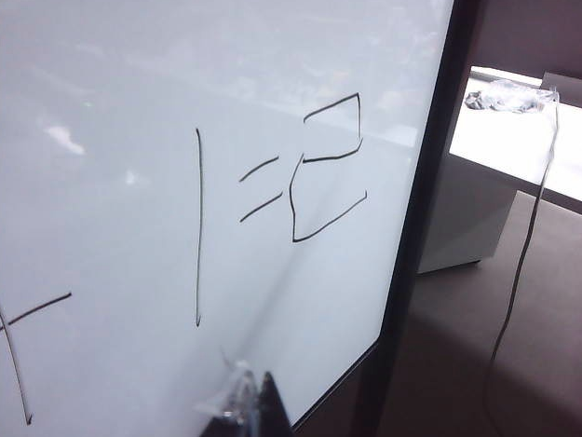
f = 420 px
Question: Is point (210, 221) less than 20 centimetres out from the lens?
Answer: No.

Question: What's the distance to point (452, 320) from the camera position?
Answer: Roughly 152.0 centimetres from the viewpoint.

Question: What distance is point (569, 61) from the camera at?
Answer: 120.9 centimetres or so.

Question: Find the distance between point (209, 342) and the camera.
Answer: 28.6 centimetres or so.

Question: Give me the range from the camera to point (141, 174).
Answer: That's 19.4 centimetres.

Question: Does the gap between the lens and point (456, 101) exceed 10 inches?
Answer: Yes.

